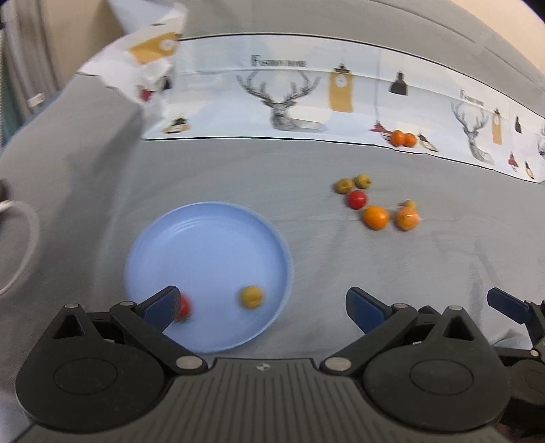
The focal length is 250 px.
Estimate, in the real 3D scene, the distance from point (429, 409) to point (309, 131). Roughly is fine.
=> roughly 53 centimeters
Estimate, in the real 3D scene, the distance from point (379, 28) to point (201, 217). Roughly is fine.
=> roughly 60 centimeters
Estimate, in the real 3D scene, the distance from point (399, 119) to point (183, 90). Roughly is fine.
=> roughly 55 centimeters
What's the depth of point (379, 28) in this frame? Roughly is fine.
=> roughly 42 centimeters
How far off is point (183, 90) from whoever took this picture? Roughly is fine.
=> roughly 52 centimeters
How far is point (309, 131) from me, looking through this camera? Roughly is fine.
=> roughly 51 centimeters
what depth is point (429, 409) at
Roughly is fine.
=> roughly 4 centimeters
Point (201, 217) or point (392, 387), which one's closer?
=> point (392, 387)
